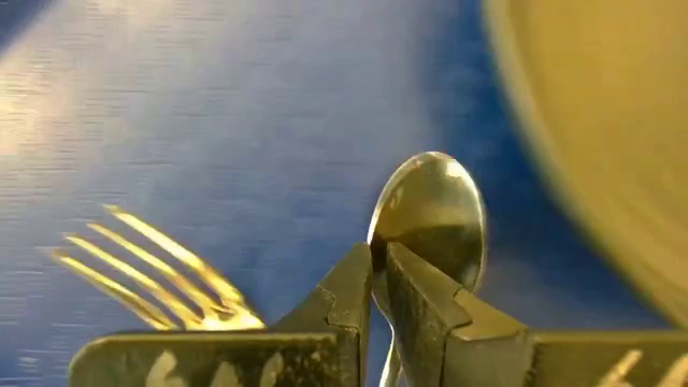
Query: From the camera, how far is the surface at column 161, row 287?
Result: ~11.9 cm
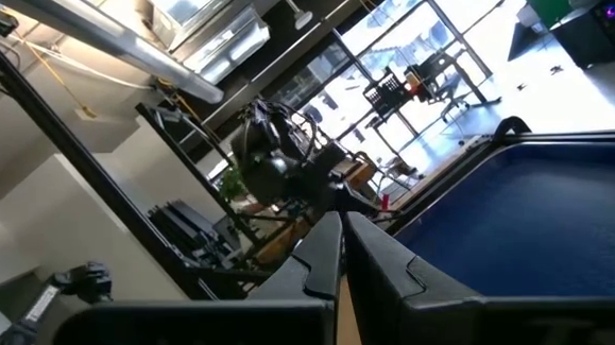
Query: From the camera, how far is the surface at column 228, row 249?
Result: ~229.9 cm
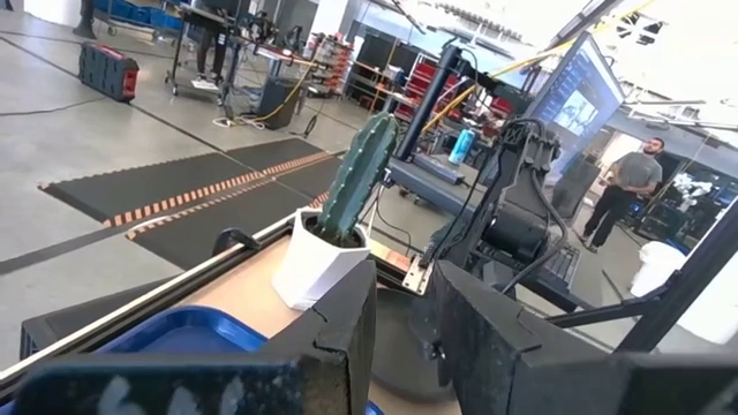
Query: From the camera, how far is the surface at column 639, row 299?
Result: ~71.2 cm
